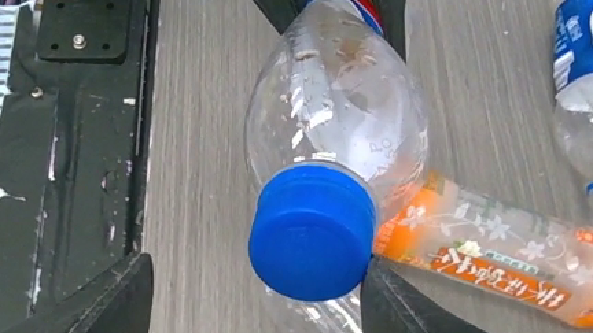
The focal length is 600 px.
Operator: If a push sent the blue cap located at (315, 219) sliding toward the orange bottle located at (566, 267), which direction would it head from the camera's viewpoint, right or left?
Robot: Right.
Operator: A tray lid slides in from the camera's right side. Which is hidden first: the orange bottle located at (566, 267) or the blue cap located at (315, 219)?
Robot: The orange bottle.
Operator: If depth is the z coordinate along the optical axis, pointing away from the lens, is the depth of the blue cap located at (315, 219) higher than that of the orange bottle located at (566, 267)?
Robot: No.
Operator: Using a camera frame where z increases straight out from the lens, is the z value of the blue cap located at (315, 219) smaller than that of the orange bottle located at (566, 267)?
Robot: Yes.
